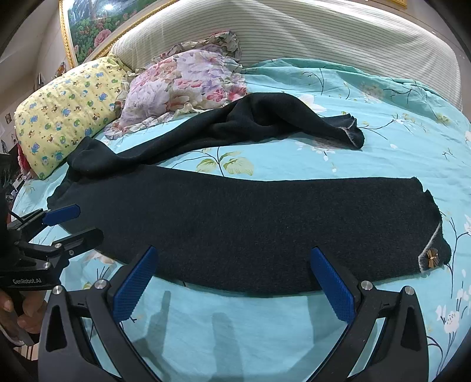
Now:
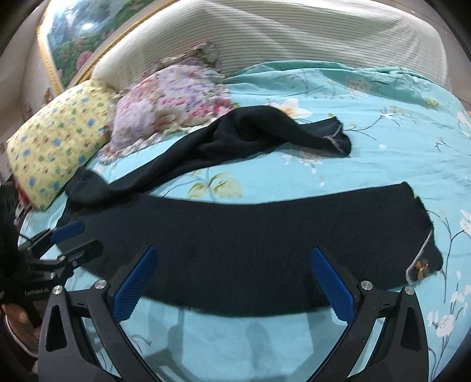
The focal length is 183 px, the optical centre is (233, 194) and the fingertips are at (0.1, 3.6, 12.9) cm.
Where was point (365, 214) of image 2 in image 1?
[377, 201]
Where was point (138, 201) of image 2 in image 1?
[142, 171]
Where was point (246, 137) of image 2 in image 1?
[261, 121]
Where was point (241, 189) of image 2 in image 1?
[251, 168]
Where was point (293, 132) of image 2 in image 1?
[309, 120]
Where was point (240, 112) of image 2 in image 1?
[257, 96]
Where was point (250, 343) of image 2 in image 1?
[249, 327]
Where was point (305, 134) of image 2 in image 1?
[320, 123]
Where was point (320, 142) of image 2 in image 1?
[334, 132]
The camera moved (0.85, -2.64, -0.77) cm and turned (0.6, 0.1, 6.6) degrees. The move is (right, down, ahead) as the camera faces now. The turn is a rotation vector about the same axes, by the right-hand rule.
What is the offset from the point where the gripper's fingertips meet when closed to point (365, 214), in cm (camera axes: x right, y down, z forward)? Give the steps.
In image 1: (377, 201)
Lens distortion: too large to triangulate
Depth by eye: about 14.5 cm
Right of the camera: about 13.1 cm
Down from the camera: about 2.0 cm
From the fingertips = (right, down, depth) - fingertips = (13.1, 2.0, 14.5) - (0.1, 3.6, 12.9) = (13.0, -1.6, 1.6) cm
Is that point where the fingertips would close? no
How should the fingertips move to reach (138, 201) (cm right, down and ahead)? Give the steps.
In image 1: (142, 171)
Lens distortion: too large to triangulate
Depth by eye: about 25.5 cm
Right of the camera: about -14.8 cm
Down from the camera: about 1.0 cm
From the fingertips = (right, down, depth) - fingertips = (-14.8, 1.0, 25.5) - (0.1, 3.6, 12.9) = (-14.9, -2.6, 12.6) cm
Is that point where the fingertips would close? no
